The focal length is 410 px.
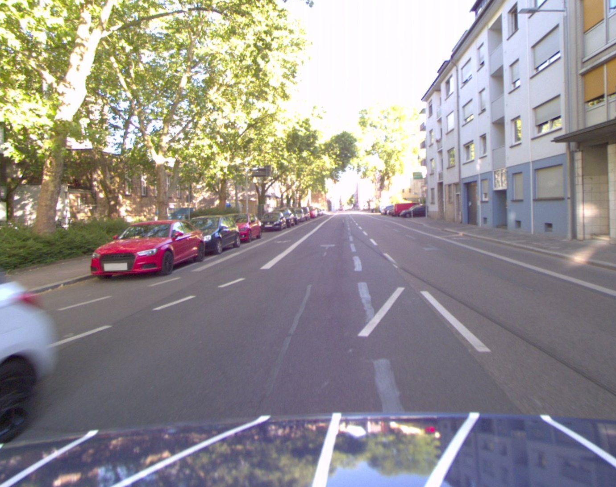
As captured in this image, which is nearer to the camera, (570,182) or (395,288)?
(395,288)

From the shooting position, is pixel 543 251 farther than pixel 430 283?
Yes

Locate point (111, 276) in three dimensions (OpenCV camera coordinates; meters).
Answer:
(-4.52, 0.73, 9.96)

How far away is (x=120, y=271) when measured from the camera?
9.96m

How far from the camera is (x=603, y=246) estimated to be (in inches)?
510

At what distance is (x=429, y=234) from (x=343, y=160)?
27.1m

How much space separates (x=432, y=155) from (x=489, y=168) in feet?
52.9

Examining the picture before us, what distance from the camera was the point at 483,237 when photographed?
760 inches

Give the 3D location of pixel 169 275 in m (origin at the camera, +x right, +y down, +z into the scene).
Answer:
(-3.46, 0.78, 10.83)

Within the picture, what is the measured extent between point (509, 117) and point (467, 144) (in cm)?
761

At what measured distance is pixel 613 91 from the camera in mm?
12043

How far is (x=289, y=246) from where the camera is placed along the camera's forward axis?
1829 centimetres

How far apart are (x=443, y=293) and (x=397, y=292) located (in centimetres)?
86

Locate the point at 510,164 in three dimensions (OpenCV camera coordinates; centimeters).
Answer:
(1060, -409, 2006)

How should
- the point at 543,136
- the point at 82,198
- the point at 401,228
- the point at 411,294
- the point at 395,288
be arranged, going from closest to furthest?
the point at 411,294 → the point at 395,288 → the point at 543,136 → the point at 401,228 → the point at 82,198

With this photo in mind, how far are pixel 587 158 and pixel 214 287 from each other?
44.2 ft

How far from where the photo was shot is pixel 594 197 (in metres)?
13.8

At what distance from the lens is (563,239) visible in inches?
608

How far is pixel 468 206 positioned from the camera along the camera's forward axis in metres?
28.8

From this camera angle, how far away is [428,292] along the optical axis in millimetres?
7946

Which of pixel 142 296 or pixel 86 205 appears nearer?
pixel 142 296

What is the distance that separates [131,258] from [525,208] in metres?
17.1

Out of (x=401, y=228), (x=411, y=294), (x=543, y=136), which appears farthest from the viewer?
(x=401, y=228)
